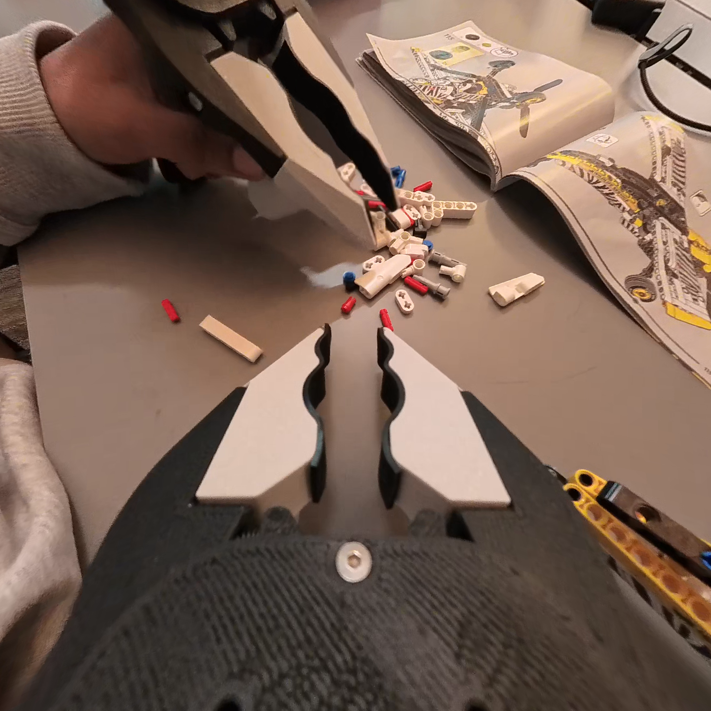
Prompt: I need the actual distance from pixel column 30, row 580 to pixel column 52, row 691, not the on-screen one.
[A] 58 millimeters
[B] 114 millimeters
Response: B

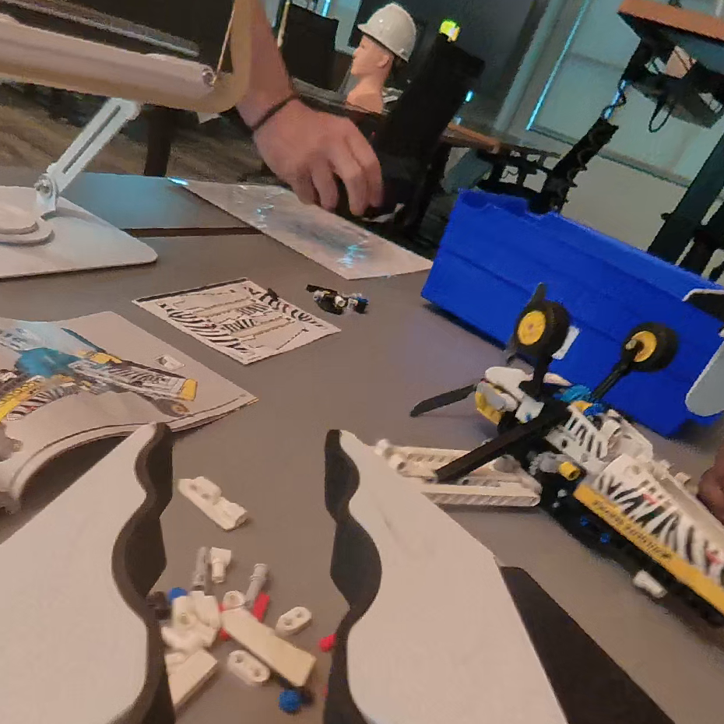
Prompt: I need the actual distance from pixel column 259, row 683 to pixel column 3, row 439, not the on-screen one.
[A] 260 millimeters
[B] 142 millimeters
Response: B

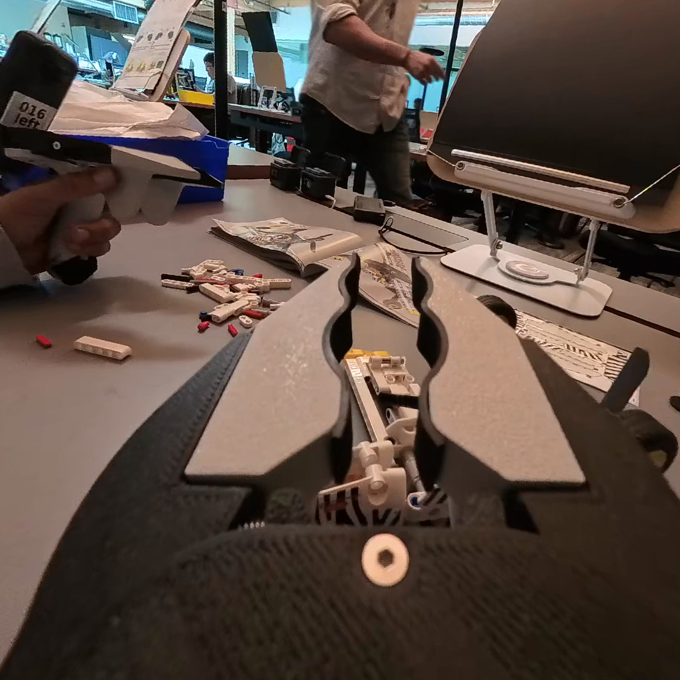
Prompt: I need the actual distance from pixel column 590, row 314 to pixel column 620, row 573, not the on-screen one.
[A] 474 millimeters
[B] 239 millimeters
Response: A

